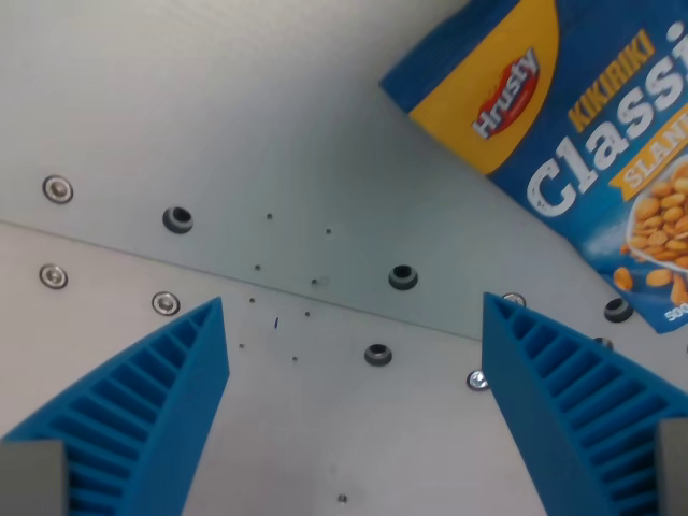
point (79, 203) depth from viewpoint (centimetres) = 38.3
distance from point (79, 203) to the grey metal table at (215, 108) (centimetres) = 10.2
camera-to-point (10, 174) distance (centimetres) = 37.6
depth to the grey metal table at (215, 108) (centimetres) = 35.4
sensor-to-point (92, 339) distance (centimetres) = 42.8
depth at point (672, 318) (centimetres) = 38.6
